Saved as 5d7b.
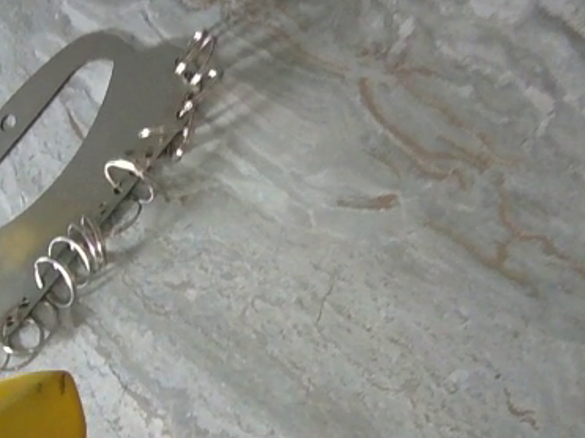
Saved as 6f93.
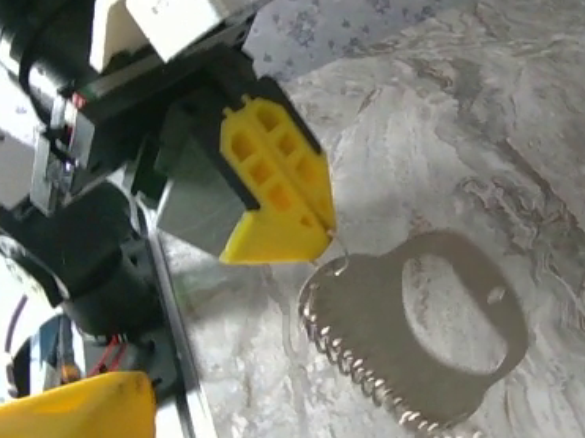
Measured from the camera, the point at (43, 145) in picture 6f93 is 22.5 cm away.
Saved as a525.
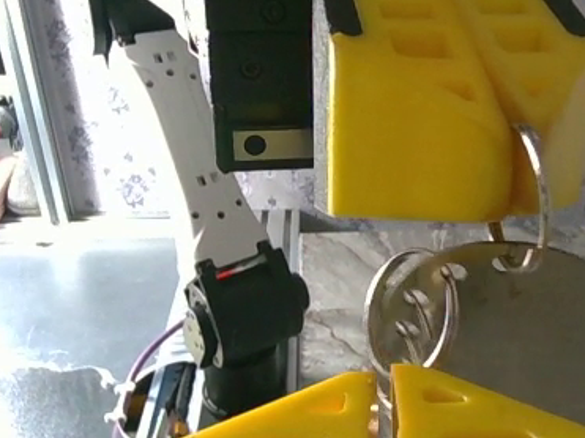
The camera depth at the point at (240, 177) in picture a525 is 79.6 cm.
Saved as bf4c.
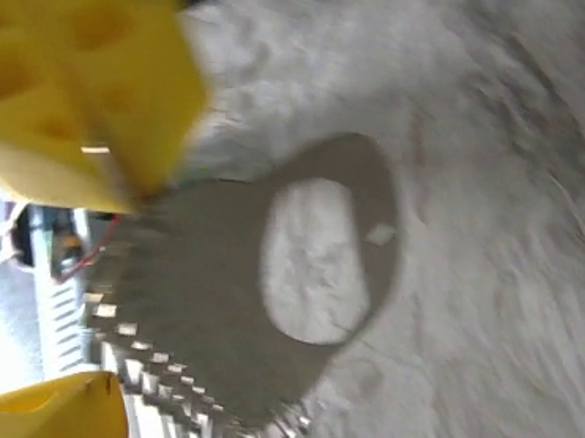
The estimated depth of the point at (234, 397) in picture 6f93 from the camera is 46.9 cm.
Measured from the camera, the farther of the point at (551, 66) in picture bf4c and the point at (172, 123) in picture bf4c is the point at (551, 66) in picture bf4c.
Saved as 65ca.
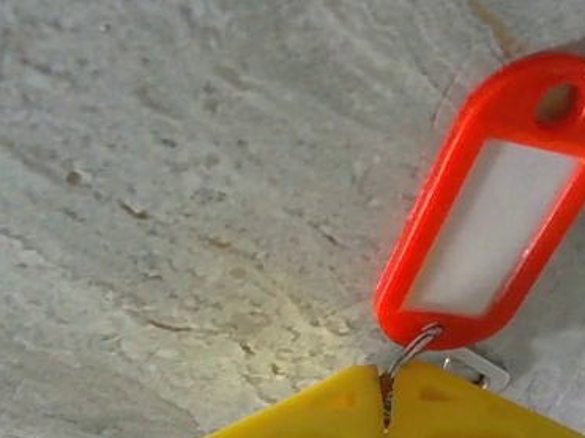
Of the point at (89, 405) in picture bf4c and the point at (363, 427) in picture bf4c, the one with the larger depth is the point at (363, 427) in picture bf4c.
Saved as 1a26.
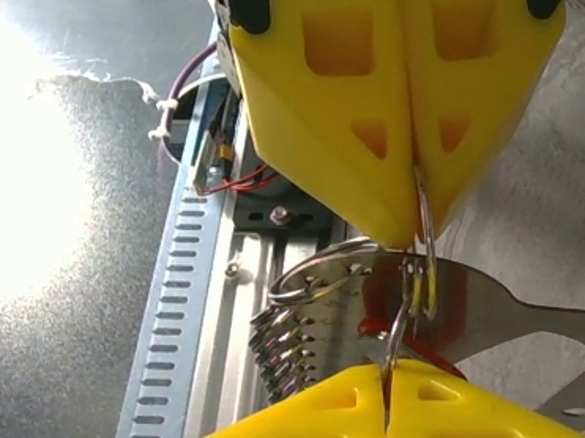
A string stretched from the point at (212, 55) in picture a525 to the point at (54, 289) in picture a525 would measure 60.2 cm.
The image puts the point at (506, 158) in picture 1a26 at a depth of 45.2 cm.
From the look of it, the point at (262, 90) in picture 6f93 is 24.2 cm from the camera.
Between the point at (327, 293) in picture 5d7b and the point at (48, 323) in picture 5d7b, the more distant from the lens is the point at (48, 323) in picture 5d7b.
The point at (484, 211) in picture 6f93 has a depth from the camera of 51.3 cm.
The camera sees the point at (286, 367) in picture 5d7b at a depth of 23.4 cm.
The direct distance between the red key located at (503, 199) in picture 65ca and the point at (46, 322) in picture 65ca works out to 6.1 cm.
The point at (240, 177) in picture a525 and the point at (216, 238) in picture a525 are 33.5 cm apart.
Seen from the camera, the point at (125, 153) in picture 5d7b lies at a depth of 27.0 cm.
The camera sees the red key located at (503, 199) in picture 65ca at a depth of 7.7 cm.
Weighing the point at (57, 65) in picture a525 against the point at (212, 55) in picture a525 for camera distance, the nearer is the point at (212, 55) in picture a525.
